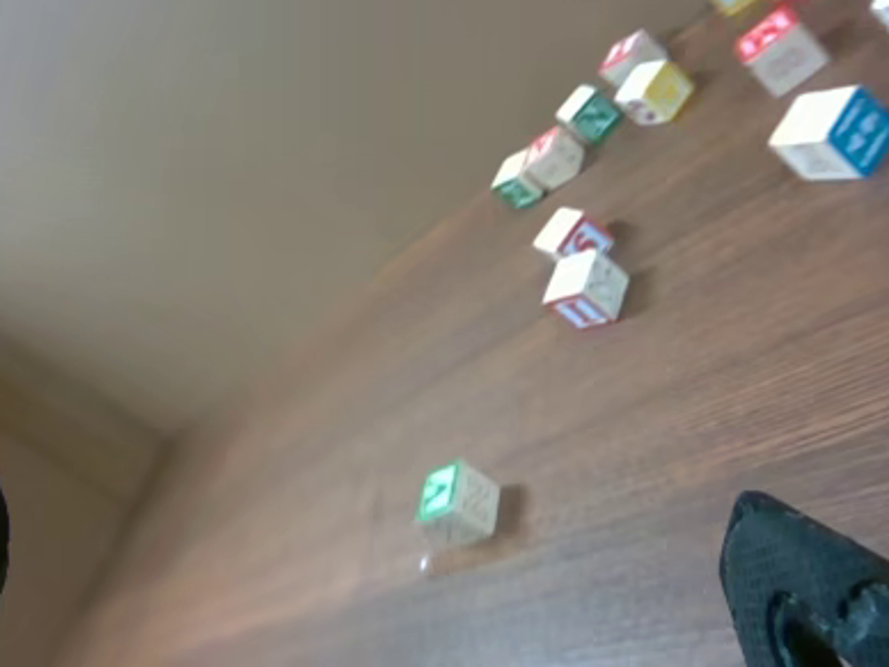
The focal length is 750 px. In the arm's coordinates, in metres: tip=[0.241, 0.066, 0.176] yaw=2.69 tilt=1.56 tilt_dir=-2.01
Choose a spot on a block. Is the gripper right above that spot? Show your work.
Block: pixel (835, 136)
Going straight down, the gripper lands: below the image
Error right in the image ≈ 0.115 m
Error up in the image ≈ 0.238 m
Image right, in the arm's axes = (cos(yaw), sin(yaw)) = (cos(2.69), sin(2.69)) = (-0.900, 0.436)
Image up, in the arm's axes = (-sin(yaw), cos(yaw)) = (-0.436, -0.900)
Move = error right * image right + error up * image up = 0.115 * (-0.900, 0.436) + 0.238 * (-0.436, -0.900) = (-0.207, -0.164) m
Target = tip + move = (0.241, 0.066) + (-0.207, -0.164) = (0.034, -0.098) m
Length of the move = sqrt((-0.207)^2 + (-0.164)^2) = 0.264 m
Lined up (within 0.02 m)? 0.264 >= 0.02, so no
